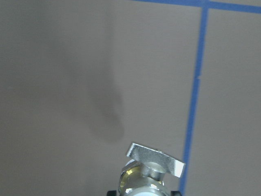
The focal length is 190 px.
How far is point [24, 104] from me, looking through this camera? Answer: 261mm
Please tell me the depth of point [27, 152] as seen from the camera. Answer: 266mm
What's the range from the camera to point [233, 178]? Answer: 282mm
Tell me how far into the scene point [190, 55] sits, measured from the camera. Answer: 266mm
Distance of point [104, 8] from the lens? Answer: 258mm
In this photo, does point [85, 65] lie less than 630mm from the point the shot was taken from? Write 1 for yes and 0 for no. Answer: 1
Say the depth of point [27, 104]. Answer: 262mm
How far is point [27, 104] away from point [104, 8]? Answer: 169mm
